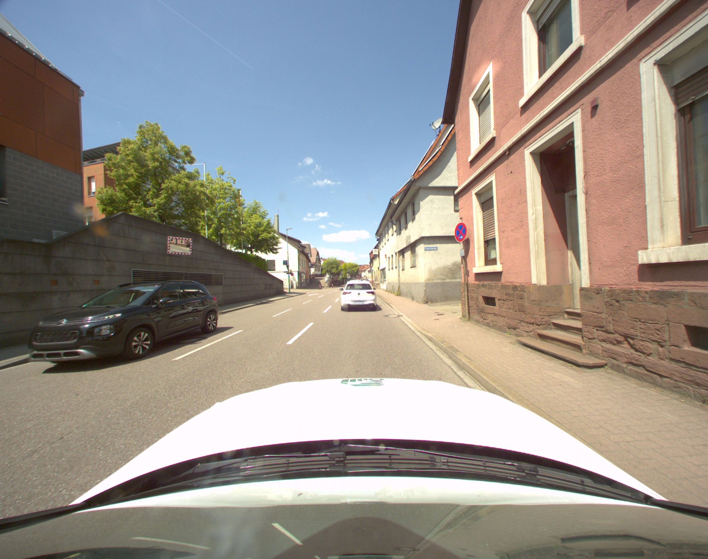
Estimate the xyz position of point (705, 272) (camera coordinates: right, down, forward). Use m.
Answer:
(3.38, -0.06, 2.58)

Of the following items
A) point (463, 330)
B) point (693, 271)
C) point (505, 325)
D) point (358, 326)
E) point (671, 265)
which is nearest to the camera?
point (693, 271)

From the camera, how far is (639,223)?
10.3 feet

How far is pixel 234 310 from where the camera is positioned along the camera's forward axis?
15283 mm

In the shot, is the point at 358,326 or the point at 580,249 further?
the point at 358,326

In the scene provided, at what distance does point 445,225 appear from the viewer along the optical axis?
1322 cm

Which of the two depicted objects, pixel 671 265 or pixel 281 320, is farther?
pixel 281 320

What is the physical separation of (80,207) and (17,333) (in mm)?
5997

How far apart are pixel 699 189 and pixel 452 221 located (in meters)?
10.1

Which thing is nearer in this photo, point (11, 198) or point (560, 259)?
point (560, 259)

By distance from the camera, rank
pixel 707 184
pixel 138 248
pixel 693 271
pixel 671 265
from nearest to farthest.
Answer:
pixel 693 271
pixel 671 265
pixel 707 184
pixel 138 248

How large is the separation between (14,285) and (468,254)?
483 inches

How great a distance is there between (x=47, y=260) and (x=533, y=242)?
12634 millimetres

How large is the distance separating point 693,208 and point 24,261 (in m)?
13.5

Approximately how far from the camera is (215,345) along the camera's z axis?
6307mm

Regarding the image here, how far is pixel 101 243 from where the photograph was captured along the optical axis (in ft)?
30.6

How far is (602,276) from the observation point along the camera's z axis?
144 inches

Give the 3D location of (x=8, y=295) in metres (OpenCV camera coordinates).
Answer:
(-9.02, 0.45, 6.82)

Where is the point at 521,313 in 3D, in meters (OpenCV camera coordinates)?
(3.35, 0.73, 5.47)

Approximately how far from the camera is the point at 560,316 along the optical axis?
4992mm

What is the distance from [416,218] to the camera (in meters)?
14.0

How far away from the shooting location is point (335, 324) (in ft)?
29.4

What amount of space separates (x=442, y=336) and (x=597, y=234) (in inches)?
134
